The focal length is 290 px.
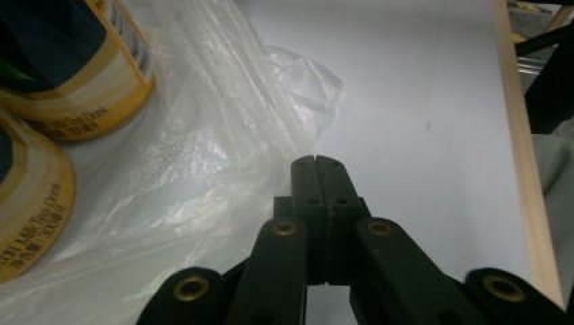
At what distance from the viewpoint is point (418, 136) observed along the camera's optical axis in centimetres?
13.0

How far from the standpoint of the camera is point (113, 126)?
0.396 feet

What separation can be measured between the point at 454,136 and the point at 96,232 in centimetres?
15.0

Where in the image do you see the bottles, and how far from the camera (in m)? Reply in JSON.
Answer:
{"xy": [75, 68], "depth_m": 0.098}

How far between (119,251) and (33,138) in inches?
1.91

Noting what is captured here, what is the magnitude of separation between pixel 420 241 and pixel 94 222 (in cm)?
12.0

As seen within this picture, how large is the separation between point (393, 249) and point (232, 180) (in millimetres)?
71

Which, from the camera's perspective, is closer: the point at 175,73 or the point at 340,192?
the point at 340,192

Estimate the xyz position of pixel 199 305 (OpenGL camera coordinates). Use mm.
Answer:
(-16, -26, -53)

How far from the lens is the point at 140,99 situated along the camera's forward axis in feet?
0.411

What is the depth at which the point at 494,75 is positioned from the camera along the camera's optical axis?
0.492 feet

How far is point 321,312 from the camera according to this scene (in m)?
0.080

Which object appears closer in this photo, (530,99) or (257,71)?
(257,71)

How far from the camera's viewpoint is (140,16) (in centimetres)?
15.5

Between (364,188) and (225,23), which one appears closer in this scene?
(364,188)

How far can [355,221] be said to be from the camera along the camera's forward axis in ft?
0.260

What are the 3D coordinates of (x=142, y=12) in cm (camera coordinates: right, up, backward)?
(-7.8, 8.1, -15.7)

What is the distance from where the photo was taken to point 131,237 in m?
0.105

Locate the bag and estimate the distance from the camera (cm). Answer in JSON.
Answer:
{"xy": [203, 156], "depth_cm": 12.2}
